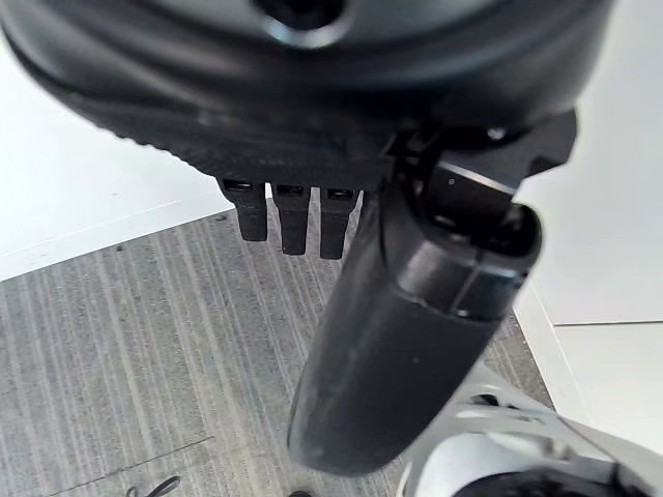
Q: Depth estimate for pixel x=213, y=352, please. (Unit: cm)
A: 60.5 cm
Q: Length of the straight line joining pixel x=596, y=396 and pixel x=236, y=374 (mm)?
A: 621 mm
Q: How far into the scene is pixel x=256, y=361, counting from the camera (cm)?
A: 60.6 cm
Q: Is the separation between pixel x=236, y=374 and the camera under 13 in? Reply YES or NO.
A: NO
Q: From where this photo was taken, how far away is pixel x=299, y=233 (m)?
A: 0.154 m
